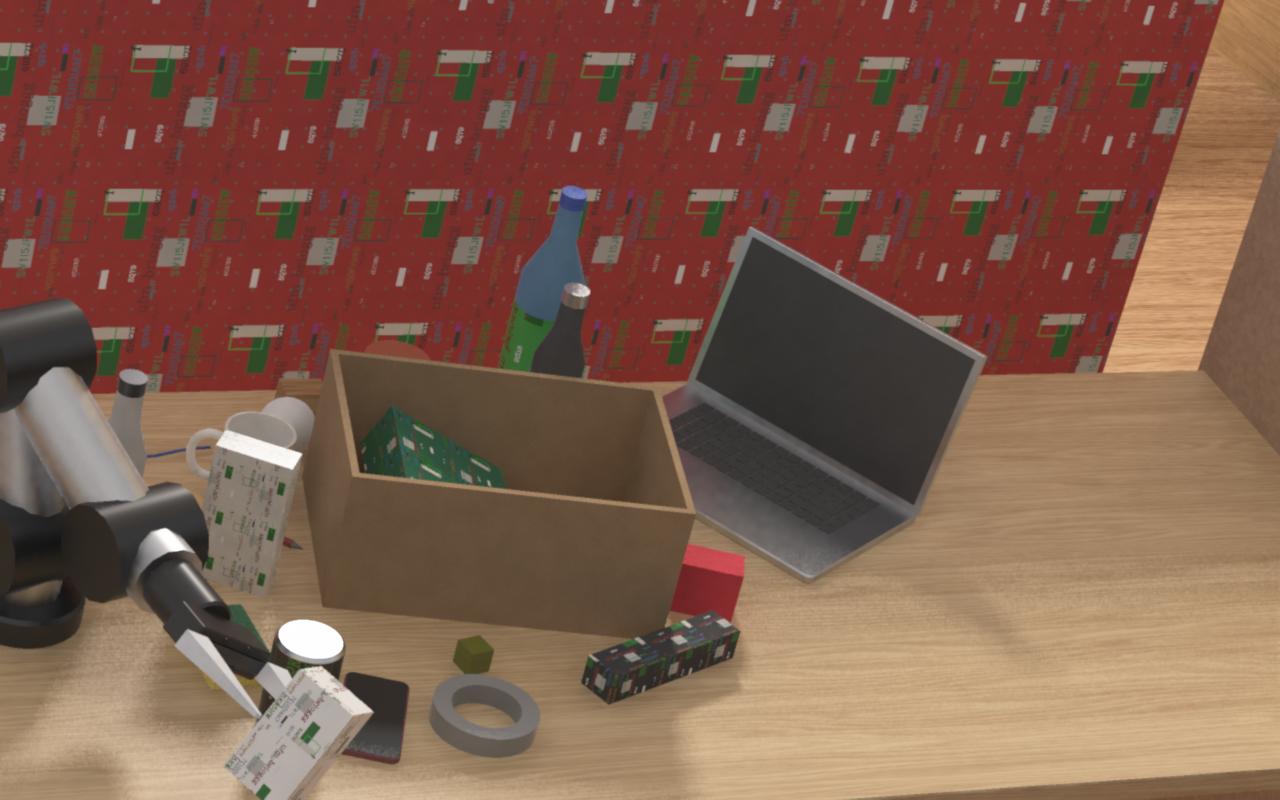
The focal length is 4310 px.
Please report the distance between the lens and the block seen at (708, 582).
Options: 4.78m | 9.32m | 2.45m | 18.18m
4.78m

Report the depth value at the box seen at (660, 657).
Options: 3.15m | 4.65m
4.65m

How far would I have to move to get from pixel (107, 380) to the block seen at (708, 582) in a straight line?
Options: 0.53m | 0.33m | 0.20m | 0.86m
0.86m

How far apart, point to point, are the box seen at (660, 657) and pixel (864, 545)?
Options: 0.43m | 0.87m
0.43m

What's the range from the camera to pixel (809, 3)?
Options: 5.30m | 2.81m
5.30m

Roughly how far is pixel (647, 636) from pixel (434, 469) in the actual scene?
Options: 0.18m | 0.30m
0.30m

